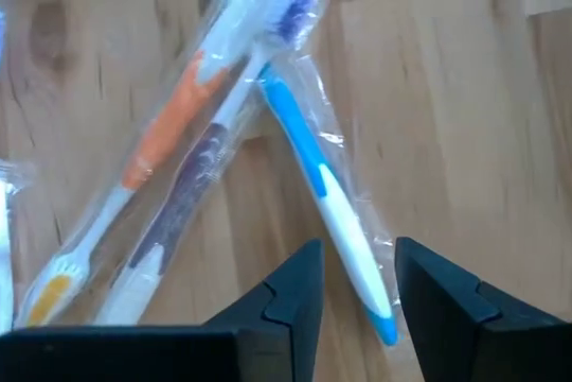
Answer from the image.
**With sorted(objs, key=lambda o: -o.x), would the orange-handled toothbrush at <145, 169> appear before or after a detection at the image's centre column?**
after

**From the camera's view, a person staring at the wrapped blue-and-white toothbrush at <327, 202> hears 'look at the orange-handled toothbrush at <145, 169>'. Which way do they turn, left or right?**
left

